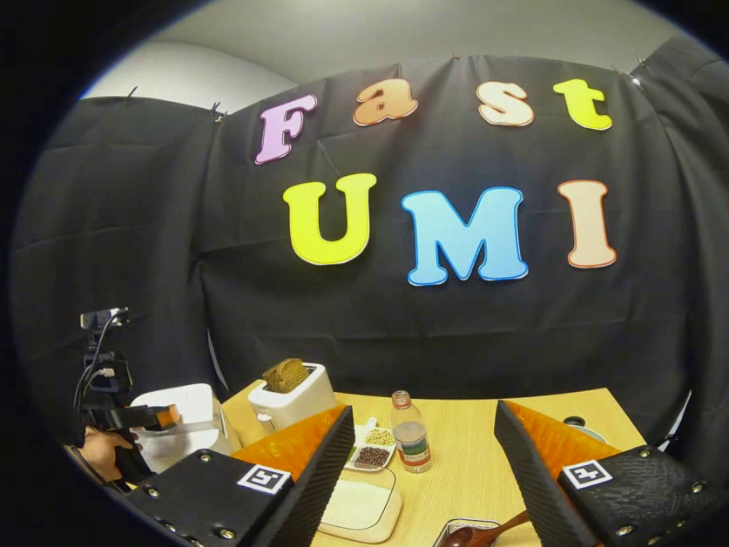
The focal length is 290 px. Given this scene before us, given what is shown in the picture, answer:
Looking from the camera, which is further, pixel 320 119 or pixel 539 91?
pixel 320 119

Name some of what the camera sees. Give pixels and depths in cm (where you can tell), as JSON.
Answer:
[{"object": "white toaster", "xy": [293, 399], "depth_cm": 47.3}, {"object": "small bottle", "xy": [411, 442], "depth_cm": 35.4}, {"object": "cooker", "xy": [180, 415]}]

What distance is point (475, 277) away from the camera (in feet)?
2.21

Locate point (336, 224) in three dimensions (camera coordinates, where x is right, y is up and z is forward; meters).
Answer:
(-0.085, 0.162, 0.809)

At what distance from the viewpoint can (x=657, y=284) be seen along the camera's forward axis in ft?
1.49

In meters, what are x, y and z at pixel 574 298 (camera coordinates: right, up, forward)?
(0.536, -0.067, 0.572)

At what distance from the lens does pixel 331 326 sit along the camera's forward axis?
82.5cm

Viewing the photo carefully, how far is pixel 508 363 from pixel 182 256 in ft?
3.87

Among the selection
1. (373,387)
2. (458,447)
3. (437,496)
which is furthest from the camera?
(373,387)

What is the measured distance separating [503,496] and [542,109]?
1088 mm

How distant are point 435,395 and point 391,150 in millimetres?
823

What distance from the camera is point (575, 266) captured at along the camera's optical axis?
572 millimetres

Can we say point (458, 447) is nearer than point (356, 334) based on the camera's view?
Yes

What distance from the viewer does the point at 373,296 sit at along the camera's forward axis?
0.78 m

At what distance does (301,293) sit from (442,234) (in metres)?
0.46

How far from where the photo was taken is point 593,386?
53.5cm

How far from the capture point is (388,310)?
760 mm

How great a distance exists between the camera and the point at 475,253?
2.211 ft
